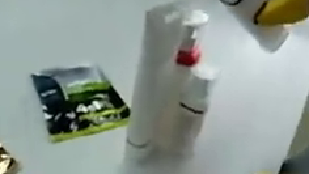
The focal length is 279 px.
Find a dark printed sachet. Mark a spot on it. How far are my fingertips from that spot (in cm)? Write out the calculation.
Where the fingertips would meet: at (113, 168), depth ≈ 12.4 cm
Dark printed sachet: at (80, 101), depth ≈ 39.0 cm
Forward = object depth − fingertip depth = 39.0 − 12.4 = 26.6 cm
Right of the fingertips ≈ -5.2 cm
Down from the fingertips ≈ 0.5 cm
Straight-line distance = √(forward² + right² + down²) = √(26.6² + (-5.2)² + 0.5²) = 27.1 cm
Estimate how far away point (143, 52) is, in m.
0.230
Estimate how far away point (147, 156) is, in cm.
31.6
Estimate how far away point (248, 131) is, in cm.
36.9
